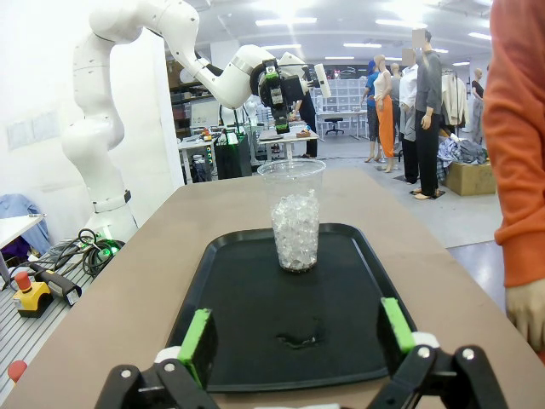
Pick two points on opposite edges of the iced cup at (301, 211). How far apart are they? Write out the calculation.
True size ≈ 14.8 cm
Endpoints: (289, 160), (314, 264)
Size in the image = √((314 - 289)² + (264 - 160)²) = 107 px
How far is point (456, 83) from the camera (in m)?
3.37
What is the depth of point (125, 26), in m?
0.61
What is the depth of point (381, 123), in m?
3.88
